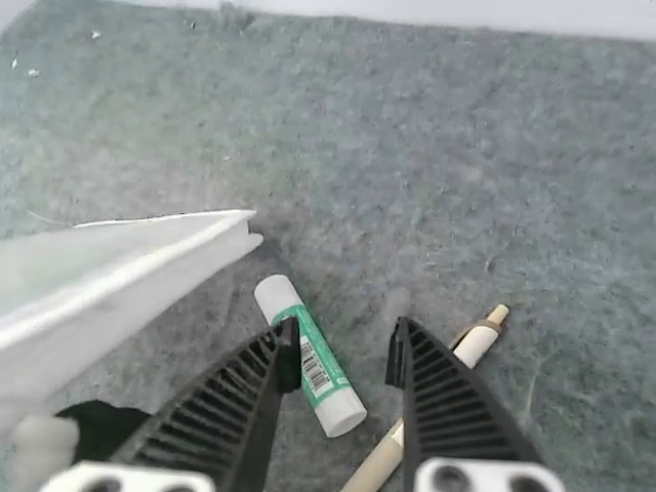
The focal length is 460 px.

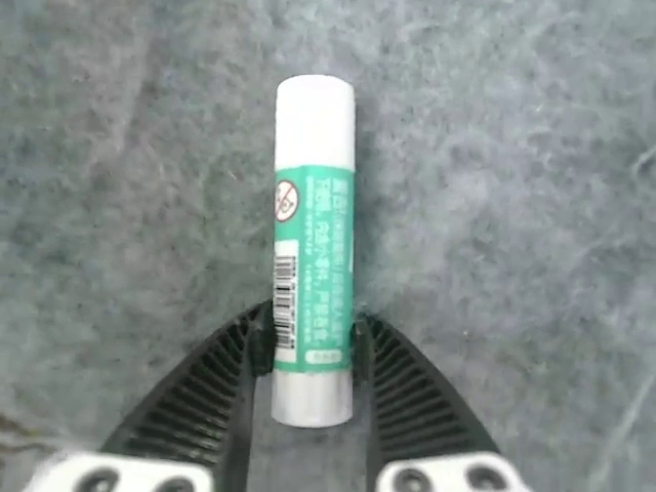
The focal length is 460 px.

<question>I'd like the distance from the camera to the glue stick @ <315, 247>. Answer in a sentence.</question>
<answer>The camera sees the glue stick @ <315, 247> at a depth of 12.1 cm.</answer>
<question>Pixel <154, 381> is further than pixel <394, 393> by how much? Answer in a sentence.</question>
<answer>From the viewpoint, pixel <154, 381> is farther than pixel <394, 393> by approximately 3.4 cm.</answer>
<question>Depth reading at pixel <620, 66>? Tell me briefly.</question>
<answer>Looking through the camera, pixel <620, 66> is about 12.8 cm away.</answer>
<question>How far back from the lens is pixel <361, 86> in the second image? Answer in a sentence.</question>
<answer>The camera is separated from pixel <361, 86> in the second image by 13.2 cm.</answer>
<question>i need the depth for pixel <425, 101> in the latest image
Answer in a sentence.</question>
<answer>Along the camera's viewing axis, pixel <425, 101> in the latest image is 13.0 cm out.</answer>
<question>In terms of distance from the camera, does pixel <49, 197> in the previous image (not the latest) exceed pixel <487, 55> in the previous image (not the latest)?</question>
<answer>Yes.</answer>
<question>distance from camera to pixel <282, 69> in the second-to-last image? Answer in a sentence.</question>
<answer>The camera's distance to pixel <282, 69> in the second-to-last image comes out to 34.1 cm.</answer>
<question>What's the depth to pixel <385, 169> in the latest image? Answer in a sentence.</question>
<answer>The depth at pixel <385, 169> in the latest image is 13.1 cm.</answer>
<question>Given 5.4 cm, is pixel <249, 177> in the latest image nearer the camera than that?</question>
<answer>No.</answer>
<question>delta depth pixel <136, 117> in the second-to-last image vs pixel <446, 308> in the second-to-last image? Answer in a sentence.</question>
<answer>From the camera, pixel <136, 117> in the second-to-last image is more distant than pixel <446, 308> in the second-to-last image by 13.5 cm.</answer>
